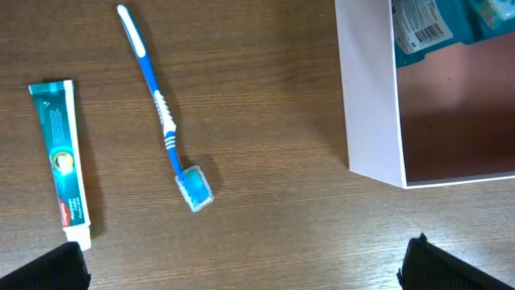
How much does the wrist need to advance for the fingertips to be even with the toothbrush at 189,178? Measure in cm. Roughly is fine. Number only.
18
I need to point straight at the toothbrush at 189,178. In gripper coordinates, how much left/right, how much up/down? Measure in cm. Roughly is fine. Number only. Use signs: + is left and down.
(5, 8)
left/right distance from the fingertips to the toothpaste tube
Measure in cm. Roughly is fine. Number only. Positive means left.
16
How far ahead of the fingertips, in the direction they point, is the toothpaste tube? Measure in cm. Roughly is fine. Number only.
19
